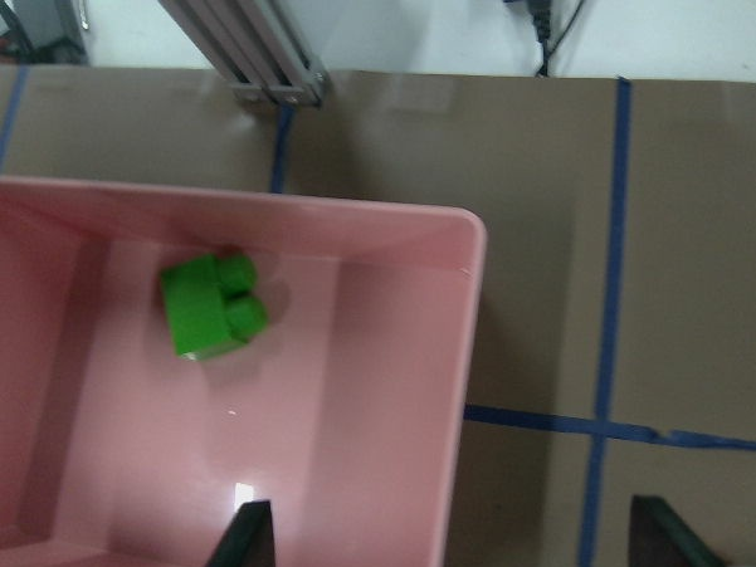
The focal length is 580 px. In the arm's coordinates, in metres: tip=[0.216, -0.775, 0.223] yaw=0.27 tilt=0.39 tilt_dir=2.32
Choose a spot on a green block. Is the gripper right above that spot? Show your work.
Green block: pixel (210, 308)
Where the gripper would land: (492, 475)
Gap right in the image ≈ -0.177 m
Gap up in the image ≈ 0.110 m
Image right, in the arm's axes = (cos(yaw), sin(yaw)) = (cos(0.27), sin(0.27)) = (0.964, 0.267)
Image up, in the arm's axes = (-sin(yaw), cos(yaw)) = (-0.267, 0.964)
Move = gap right × image right + gap up × image up = -0.177 × (0.964, 0.267) + 0.110 × (-0.267, 0.964) = (-0.200, 0.059) m
Goal = tip + move = (0.216, -0.775) + (-0.200, 0.059) = (0.016, -0.716) m
Distance to move = √((-0.200)² + 0.059²) = 0.209 m
Lined up (within 0.02 m)? 0.209 ≥ 0.02, so no
